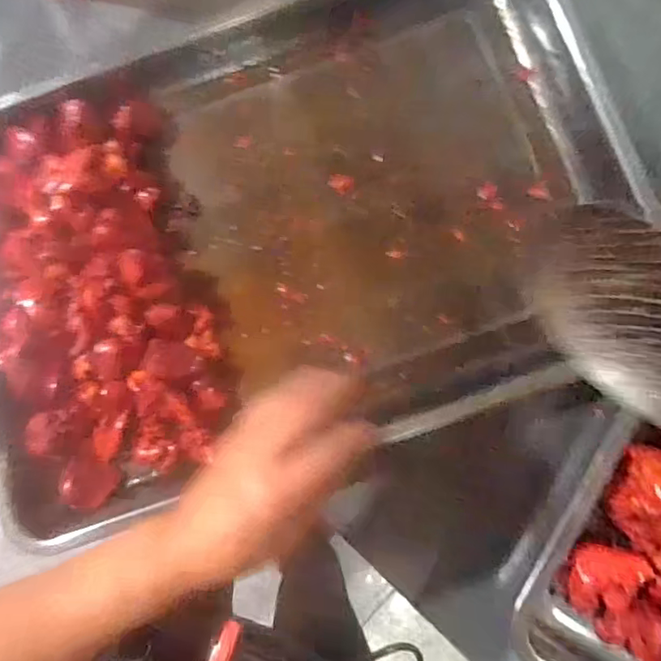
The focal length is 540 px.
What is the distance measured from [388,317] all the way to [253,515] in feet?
0.775

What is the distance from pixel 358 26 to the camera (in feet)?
1.663

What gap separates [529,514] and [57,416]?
1.412 feet

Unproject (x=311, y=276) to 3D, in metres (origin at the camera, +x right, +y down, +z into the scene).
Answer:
(-0.020, -0.052, 0.498)

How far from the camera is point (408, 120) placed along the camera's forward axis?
1.679 feet

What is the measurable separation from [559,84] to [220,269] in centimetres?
34.7

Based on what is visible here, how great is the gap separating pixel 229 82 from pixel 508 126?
0.864 feet

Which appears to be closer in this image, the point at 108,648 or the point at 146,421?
the point at 108,648

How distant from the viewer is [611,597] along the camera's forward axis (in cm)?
48.4

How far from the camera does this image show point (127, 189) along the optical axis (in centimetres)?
46.4

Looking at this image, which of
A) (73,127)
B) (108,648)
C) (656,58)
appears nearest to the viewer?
(108,648)

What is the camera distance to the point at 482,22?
0.509 meters

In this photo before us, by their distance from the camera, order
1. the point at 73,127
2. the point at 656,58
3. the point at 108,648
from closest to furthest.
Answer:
the point at 108,648
the point at 73,127
the point at 656,58

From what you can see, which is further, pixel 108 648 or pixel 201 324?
pixel 201 324

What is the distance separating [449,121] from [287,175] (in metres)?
0.159

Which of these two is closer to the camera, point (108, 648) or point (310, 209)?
point (108, 648)

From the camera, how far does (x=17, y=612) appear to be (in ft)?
1.035

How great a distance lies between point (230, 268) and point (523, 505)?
34.4 centimetres

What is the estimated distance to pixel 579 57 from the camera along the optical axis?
0.479m

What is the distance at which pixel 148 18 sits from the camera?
0.473 m

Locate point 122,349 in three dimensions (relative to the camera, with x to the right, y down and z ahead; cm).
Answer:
(-18.4, 1.5, 45.3)

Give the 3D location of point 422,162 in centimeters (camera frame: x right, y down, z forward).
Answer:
(8.3, -15.8, 51.1)

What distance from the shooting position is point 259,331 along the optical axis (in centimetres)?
49.3
